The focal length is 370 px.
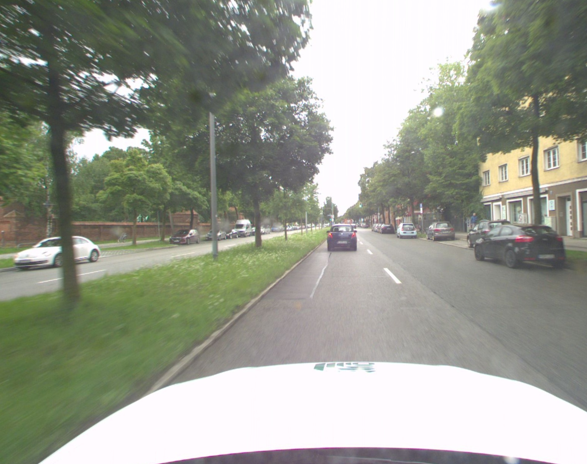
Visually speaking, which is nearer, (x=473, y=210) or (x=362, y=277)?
(x=362, y=277)

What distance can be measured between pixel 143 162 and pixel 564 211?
32306mm

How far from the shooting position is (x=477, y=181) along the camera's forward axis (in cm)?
3419

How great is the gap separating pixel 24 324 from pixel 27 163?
16406 millimetres

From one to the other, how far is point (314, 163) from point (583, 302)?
39.5 feet

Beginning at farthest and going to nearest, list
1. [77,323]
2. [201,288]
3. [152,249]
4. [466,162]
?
[466,162] > [152,249] > [201,288] > [77,323]

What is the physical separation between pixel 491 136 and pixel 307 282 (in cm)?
1120

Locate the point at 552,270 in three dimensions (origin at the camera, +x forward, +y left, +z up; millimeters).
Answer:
(10276, -7772, -1149)

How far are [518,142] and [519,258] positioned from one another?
7648mm

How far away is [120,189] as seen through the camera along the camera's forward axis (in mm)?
30999

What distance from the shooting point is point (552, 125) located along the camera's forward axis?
13.4 metres

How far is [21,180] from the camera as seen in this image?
1974 centimetres

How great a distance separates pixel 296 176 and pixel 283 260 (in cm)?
479

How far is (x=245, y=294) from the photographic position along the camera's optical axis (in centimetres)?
736

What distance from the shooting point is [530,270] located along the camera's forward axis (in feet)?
34.6

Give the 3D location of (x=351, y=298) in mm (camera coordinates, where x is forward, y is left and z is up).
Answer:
(7467, -1216, -1314)

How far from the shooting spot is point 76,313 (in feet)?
18.9

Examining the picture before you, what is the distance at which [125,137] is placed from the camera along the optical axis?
316 inches

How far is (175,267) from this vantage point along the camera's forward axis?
10719 mm

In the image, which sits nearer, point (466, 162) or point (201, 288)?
point (201, 288)

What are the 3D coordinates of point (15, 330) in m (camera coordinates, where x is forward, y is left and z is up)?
(5.27, 3.48, -1.23)

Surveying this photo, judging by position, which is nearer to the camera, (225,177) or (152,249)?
(225,177)

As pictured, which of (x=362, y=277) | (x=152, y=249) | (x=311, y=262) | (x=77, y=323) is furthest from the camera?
(x=152, y=249)
